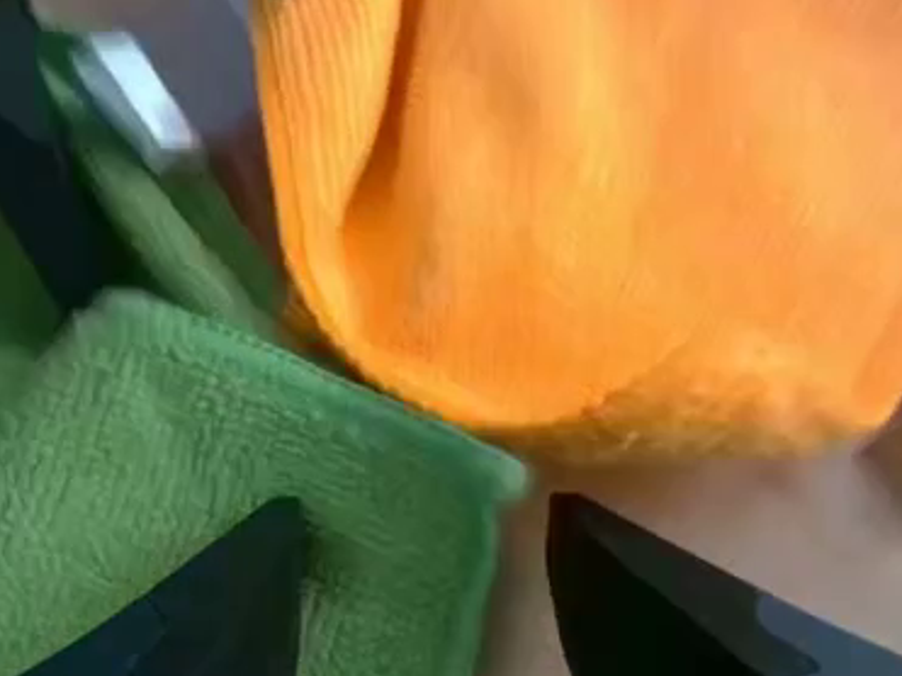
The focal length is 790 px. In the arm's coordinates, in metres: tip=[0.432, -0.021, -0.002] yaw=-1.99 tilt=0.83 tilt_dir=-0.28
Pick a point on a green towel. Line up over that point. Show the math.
Green towel: pixel (83, 451)
Where the gripper would land: (428, 528)
Error right in the image ≈ -0.047 m
Error up in the image ≈ 0.010 m
Image right, in the arm's axes = (cos(yaw), sin(yaw)) = (cos(-1.99), sin(-1.99)) = (-0.407, -0.913)
Image up, in the arm's axes = (-sin(yaw), cos(yaw)) = (0.913, -0.407)
Move = error right × image right + error up × image up = -0.047 × (-0.407, -0.913) + 0.010 × (0.913, -0.407) = (0.028, 0.039) m
Target = tip + move = (0.432, -0.021) + (0.028, 0.039) = (0.460, 0.018) m
Distance to move = √(0.028² + 0.039²) = 0.048 m
Lined up before the move (within 0.02 m)? 0.048 ≥ 0.02, so no
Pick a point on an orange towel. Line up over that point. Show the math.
Orange towel: pixel (655, 169)
Where the gripper would land: (428, 528)
Error right in the image ≈ 0.035 m
Error up in the image ≈ 0.051 m
Image right, in the arm's axes = (cos(yaw), sin(yaw)) = (cos(-1.99), sin(-1.99)) = (-0.407, -0.913)
Image up, in the arm's axes = (-sin(yaw), cos(yaw)) = (0.913, -0.407)
Move = error right × image right + error up × image up = 0.035 × (-0.407, -0.913) + 0.051 × (0.913, -0.407) = (0.032, -0.053) m
Target = tip + move = (0.432, -0.021) + (0.032, -0.053) = (0.464, -0.074) m
Distance to move = √(0.032² + (-0.053)²) = 0.062 m
Lined up before the move (within 0.02 m)? 0.062 ≥ 0.02, so no
